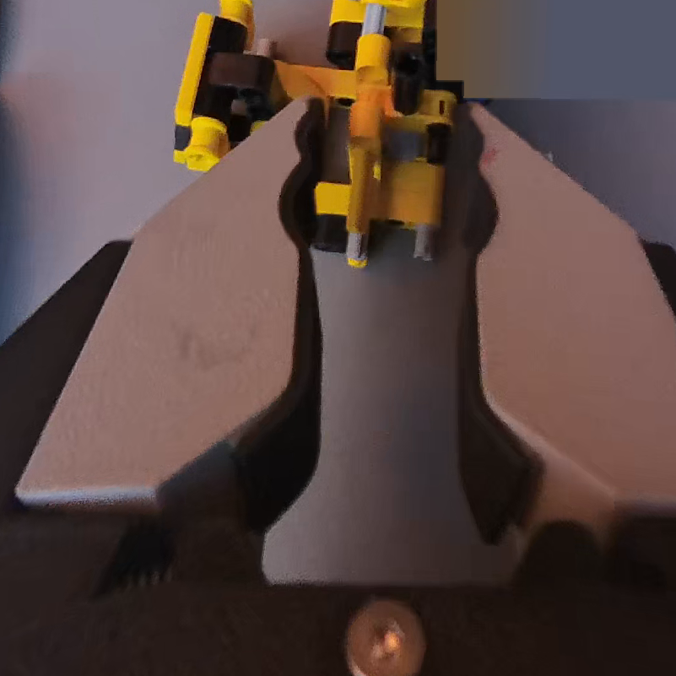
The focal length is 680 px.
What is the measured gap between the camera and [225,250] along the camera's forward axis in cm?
9.4

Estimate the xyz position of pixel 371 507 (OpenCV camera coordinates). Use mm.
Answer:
(8, 35, 166)

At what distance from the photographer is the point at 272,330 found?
0.08 meters

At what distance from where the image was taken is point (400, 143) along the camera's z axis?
0.15 metres

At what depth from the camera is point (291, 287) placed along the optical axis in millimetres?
88

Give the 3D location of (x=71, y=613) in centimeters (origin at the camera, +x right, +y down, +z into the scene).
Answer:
(-2.0, 1.9, 6.0)

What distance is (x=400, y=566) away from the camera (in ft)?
0.54

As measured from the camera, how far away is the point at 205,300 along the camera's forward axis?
3.44 inches

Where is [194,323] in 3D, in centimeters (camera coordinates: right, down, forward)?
(-1.7, -0.3, 8.5)

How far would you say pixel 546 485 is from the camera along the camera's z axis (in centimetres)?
7.1

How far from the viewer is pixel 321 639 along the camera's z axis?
5.7 centimetres

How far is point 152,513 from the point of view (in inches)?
2.77
